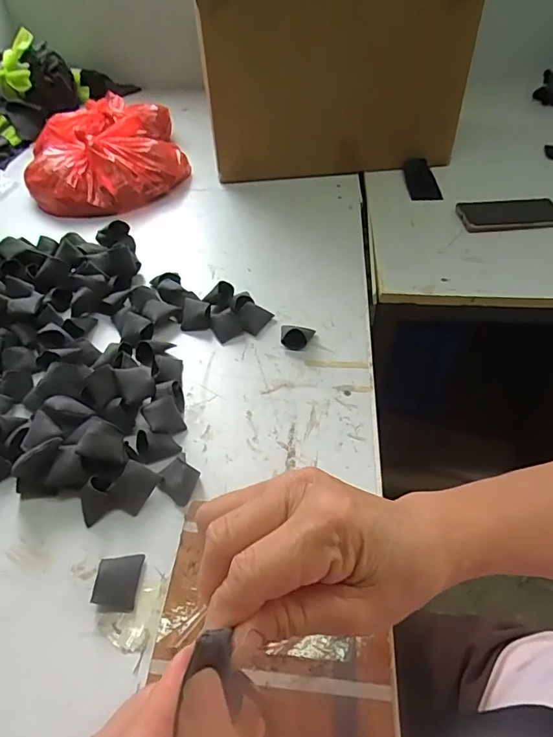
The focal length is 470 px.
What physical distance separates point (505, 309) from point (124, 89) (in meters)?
1.139

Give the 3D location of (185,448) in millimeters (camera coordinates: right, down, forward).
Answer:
(-97, 85, 504)

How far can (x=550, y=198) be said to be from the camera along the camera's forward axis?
0.806 metres

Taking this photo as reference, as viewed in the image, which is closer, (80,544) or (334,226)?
(80,544)

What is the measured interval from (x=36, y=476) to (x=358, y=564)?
380 mm

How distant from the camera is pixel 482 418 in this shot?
1170mm

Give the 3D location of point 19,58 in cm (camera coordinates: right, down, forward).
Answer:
(-57.3, -69.0, 105.5)

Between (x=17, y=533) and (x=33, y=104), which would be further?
(x=33, y=104)

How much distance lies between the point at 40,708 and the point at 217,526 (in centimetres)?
29.0

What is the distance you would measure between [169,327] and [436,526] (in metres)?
0.490

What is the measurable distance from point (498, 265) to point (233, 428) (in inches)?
19.51

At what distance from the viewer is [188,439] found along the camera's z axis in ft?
1.682

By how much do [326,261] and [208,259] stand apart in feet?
0.615

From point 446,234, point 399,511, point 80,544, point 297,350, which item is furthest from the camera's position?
point 446,234

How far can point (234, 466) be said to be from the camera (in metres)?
0.488

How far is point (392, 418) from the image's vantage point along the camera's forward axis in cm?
122.0

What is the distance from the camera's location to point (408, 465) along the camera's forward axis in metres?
1.172

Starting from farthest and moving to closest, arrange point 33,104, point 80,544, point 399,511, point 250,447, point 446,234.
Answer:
point 33,104 > point 446,234 > point 250,447 > point 80,544 > point 399,511

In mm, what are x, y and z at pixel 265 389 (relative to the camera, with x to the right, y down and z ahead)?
(-13, 25, 559)

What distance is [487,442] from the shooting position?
1162mm

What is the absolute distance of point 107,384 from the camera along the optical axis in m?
0.509

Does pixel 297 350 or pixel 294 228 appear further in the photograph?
pixel 294 228

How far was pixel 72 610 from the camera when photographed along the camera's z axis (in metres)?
0.395
